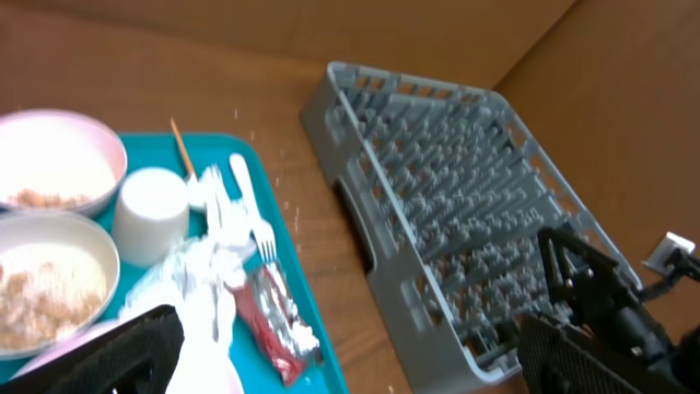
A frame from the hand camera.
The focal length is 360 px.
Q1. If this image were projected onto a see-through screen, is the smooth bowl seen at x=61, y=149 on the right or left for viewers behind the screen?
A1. right

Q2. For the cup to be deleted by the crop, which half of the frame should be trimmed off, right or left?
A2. left

